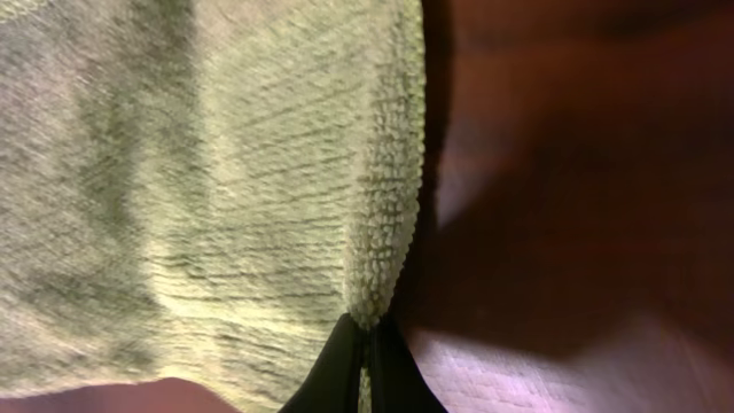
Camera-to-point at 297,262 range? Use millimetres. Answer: 102 mm.
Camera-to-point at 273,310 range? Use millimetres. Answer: 107 mm.
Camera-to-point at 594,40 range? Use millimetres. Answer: 63 mm.
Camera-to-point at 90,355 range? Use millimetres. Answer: 145 mm.
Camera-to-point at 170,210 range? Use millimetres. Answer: 117 mm.
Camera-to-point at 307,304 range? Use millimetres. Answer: 103 mm.
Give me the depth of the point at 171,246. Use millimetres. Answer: 120 mm.
